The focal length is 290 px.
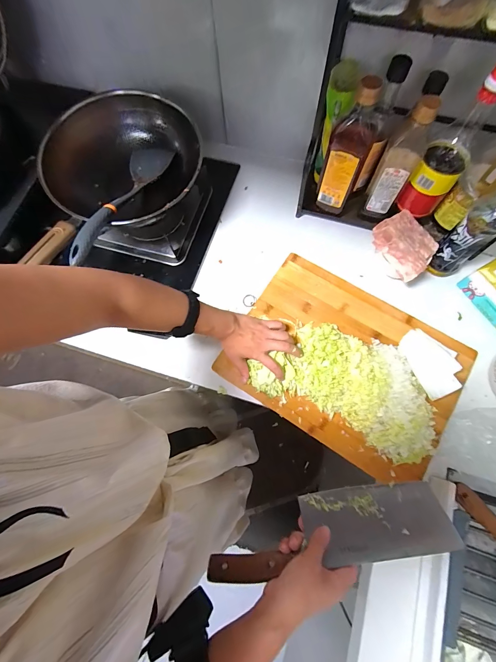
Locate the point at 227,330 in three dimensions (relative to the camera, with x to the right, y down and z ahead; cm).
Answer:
(-3.5, 0.0, 49.2)

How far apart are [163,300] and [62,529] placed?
256 millimetres

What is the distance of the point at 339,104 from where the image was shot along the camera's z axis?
1.667 feet

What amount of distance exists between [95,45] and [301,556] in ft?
3.63

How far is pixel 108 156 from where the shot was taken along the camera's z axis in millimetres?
622

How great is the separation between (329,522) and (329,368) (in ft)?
0.76

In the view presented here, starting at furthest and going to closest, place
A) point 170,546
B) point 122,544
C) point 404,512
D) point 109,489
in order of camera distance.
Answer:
point 404,512, point 170,546, point 122,544, point 109,489

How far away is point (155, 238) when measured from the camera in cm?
65.6

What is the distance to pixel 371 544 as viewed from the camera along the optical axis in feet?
1.21

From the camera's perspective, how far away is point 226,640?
311 mm

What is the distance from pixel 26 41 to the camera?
69.9 centimetres

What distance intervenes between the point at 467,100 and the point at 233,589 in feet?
2.75

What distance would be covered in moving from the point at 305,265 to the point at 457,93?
384 mm

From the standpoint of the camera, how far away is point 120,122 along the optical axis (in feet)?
2.01

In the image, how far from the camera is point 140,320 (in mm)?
363

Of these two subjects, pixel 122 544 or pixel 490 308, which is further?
pixel 490 308

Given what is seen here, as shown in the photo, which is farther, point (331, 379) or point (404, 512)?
point (331, 379)

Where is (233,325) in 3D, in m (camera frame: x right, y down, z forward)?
(-0.025, -0.009, 0.499)

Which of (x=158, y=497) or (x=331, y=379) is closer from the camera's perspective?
(x=158, y=497)

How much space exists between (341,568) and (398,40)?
0.79 m

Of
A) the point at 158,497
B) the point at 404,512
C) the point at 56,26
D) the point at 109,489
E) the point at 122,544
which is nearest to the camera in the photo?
the point at 109,489

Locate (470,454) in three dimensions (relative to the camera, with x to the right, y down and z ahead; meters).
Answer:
(0.398, 0.221, 0.521)

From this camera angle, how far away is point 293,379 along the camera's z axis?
54.4cm
